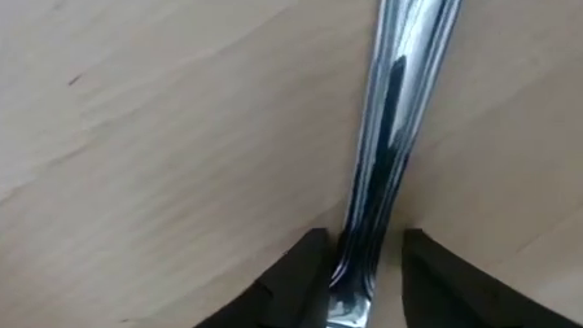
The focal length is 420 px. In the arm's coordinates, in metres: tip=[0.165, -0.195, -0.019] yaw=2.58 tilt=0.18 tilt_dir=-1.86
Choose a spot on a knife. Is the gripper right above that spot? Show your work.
Knife: pixel (397, 112)
Spot straight below the gripper: (369, 249)
Error right in the image ≈ 0.006 m
Error up in the image ≈ 0.036 m
Image right, in the arm's axes = (cos(yaw), sin(yaw)) = (cos(2.58), sin(2.58)) = (-0.846, 0.533)
Image up, in the arm's axes = (-sin(yaw), cos(yaw)) = (-0.533, -0.846)
Move = error right × image right + error up × image up = 0.006 × (-0.846, 0.533) + 0.036 × (-0.533, -0.846) = (-0.024, -0.027) m
Goal = tip + move = (0.165, -0.195) + (-0.024, -0.027) = (0.141, -0.222) m
Distance to move = √((-0.024)² + (-0.027)²) = 0.036 m
Lined up (within 0.02 m)? 0.036 ≥ 0.02, so no
